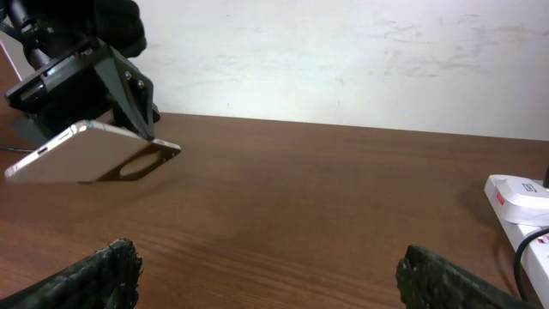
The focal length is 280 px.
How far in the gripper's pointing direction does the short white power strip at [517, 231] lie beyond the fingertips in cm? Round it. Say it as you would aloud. Sixteen centimetres
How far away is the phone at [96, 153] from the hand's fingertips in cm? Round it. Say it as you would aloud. Eighteen centimetres
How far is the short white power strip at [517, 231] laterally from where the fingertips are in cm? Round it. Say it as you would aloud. Twenty-six centimetres right
